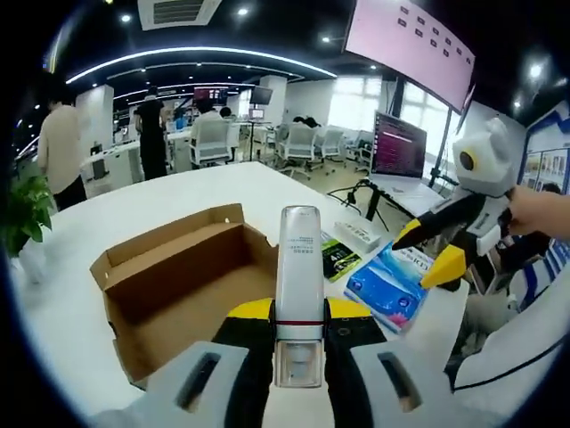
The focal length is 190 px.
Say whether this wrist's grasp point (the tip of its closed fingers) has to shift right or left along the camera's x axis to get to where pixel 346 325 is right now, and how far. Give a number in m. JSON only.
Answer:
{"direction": "right", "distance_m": 0.025}

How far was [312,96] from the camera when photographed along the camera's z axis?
200.12 inches

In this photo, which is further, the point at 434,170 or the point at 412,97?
the point at 412,97

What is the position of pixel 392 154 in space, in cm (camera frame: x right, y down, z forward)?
(35.2, -22.8, 59.8)

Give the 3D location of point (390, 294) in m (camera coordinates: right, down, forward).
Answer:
(0.158, 0.130, 0.267)

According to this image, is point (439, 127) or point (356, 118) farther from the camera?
point (356, 118)

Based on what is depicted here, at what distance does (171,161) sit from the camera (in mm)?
2397

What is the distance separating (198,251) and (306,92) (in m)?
6.40

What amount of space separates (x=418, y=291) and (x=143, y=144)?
2.91m

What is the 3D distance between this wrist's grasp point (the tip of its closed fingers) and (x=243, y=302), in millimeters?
205

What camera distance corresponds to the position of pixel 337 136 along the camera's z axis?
344.2 centimetres

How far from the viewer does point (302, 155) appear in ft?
9.51

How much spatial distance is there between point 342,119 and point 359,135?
91.4 centimetres

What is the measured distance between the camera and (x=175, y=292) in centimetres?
25.7

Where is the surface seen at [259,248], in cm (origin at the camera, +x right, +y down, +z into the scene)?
(-6.5, 5.6, 32.9)

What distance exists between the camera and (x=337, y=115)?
471.4cm

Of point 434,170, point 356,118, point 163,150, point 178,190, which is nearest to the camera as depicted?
point 178,190

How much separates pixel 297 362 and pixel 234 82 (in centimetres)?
707.8

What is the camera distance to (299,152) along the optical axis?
292.5 cm

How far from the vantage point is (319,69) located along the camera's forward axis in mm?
3862

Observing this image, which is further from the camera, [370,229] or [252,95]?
[252,95]

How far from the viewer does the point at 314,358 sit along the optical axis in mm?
82

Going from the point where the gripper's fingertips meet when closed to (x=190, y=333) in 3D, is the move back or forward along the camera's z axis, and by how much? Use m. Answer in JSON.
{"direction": "forward", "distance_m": 0.089}

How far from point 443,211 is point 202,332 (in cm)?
37.3

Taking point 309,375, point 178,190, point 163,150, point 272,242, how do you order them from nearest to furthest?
point 309,375, point 272,242, point 178,190, point 163,150

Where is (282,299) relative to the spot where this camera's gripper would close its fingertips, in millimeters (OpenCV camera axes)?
(-5, -3, -22)

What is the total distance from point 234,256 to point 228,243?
0.03 meters
